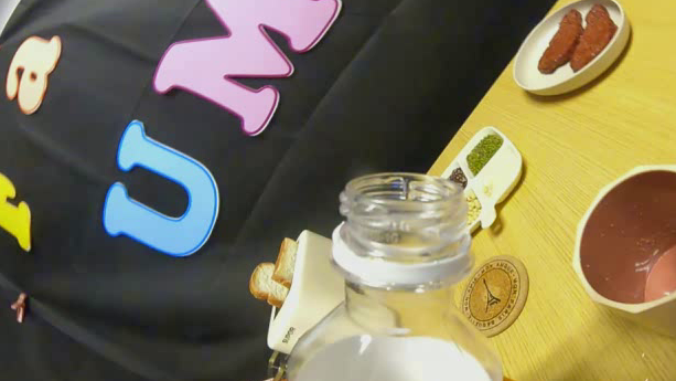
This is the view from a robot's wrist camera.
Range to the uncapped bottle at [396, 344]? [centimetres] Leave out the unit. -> 7.8
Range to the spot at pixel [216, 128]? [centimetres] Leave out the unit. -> 71.3
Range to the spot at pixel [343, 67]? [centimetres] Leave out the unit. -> 67.2
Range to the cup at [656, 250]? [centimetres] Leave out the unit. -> 16.7
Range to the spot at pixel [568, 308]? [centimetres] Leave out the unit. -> 23.6
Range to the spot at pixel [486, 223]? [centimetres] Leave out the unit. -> 39.7
